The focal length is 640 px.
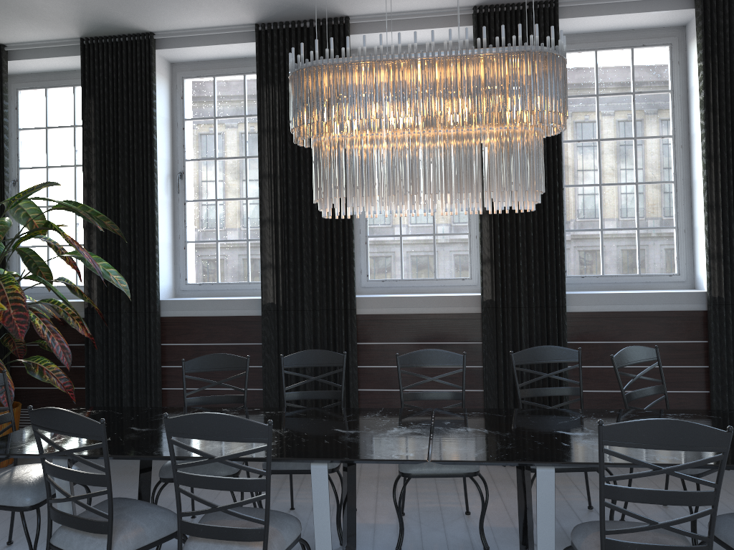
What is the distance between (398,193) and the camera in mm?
2791

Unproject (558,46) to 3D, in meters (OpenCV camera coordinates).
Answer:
(0.81, -0.86, 2.71)

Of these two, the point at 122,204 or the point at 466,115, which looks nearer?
the point at 466,115

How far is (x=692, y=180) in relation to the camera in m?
4.74

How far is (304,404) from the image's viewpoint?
15.6 feet

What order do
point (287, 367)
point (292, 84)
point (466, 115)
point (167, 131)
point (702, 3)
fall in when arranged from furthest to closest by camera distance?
point (167, 131) → point (702, 3) → point (287, 367) → point (292, 84) → point (466, 115)

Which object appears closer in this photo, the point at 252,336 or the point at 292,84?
the point at 292,84

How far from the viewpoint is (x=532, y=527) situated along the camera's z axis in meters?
3.14

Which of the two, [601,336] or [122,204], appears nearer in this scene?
[601,336]

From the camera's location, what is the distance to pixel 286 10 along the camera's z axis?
181 inches

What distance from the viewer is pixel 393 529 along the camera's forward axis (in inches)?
137

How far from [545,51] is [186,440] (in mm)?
2292

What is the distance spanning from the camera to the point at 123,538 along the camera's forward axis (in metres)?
2.44

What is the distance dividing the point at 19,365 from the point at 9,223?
1781 millimetres

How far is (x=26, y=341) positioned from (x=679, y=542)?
4857 millimetres

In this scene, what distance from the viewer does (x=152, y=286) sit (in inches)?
194

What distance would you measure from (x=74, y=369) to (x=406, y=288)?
2.74 m

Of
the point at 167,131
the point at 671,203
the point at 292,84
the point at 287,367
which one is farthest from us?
the point at 167,131

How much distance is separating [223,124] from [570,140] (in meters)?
2.81

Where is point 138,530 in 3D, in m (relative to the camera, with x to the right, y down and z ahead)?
(-0.90, 1.11, 2.50)

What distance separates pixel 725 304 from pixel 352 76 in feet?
10.4

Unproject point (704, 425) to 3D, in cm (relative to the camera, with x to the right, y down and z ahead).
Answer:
(105, 55, 198)

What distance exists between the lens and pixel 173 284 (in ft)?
17.4
